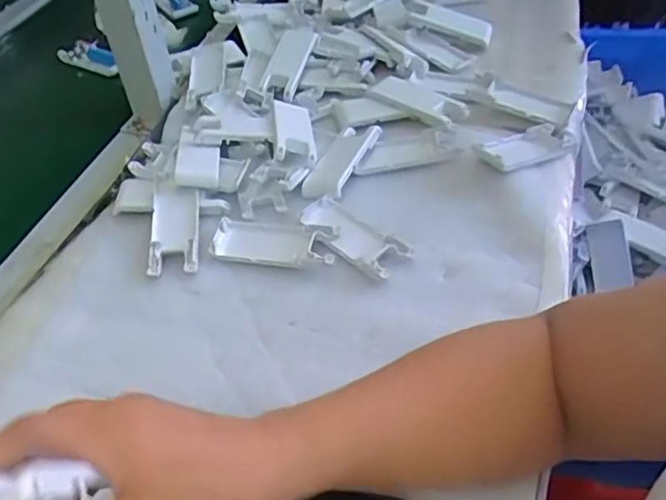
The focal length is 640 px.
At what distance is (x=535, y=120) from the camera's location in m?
0.605

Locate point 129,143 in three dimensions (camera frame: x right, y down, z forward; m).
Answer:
(-0.212, -0.110, 0.657)

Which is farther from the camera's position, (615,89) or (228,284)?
(615,89)

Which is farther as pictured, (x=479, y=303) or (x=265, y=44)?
(x=265, y=44)

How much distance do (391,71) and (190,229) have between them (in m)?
0.305

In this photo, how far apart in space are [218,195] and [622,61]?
0.562 meters

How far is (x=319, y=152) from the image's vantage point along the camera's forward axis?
0.593m

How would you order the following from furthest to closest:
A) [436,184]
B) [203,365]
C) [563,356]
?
[436,184]
[203,365]
[563,356]

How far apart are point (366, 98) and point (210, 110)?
0.514 feet

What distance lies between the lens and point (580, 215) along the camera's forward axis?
68.5cm

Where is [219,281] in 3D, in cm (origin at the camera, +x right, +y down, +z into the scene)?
(-9.0, 2.5, 50.3)

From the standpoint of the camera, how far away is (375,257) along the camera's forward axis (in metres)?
0.496

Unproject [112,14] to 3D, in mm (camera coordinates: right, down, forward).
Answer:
(-211, -226, 607)

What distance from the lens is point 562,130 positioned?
1.944 feet

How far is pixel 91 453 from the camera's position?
10.18 inches

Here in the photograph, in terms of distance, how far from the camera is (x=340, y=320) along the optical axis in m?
0.468

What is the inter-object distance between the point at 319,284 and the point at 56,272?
0.219 meters

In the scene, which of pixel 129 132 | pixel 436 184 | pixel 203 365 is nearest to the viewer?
pixel 203 365

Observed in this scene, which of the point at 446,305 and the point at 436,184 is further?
the point at 436,184

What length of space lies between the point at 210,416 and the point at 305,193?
303 millimetres

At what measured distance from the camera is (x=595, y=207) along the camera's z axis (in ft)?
2.340

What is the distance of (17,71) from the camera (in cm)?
83.7

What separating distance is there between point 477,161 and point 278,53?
0.290m
